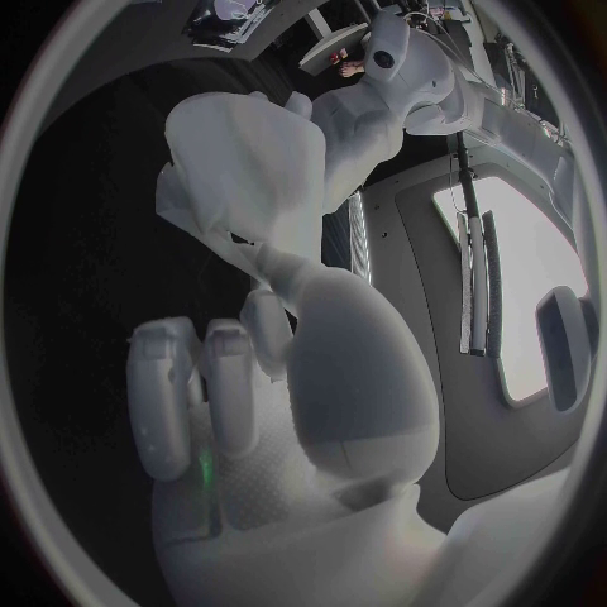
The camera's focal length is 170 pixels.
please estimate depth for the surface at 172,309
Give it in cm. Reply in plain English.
In this image, the depth of the surface at 172,309 is roughly 42.0 centimeters.
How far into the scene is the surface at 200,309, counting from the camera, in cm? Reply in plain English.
From the viewpoint of this photo, the surface at 200,309 is 50.8 centimeters away.
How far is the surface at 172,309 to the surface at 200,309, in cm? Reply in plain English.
The distance separating the surface at 172,309 and the surface at 200,309 is roughly 9.9 centimeters.
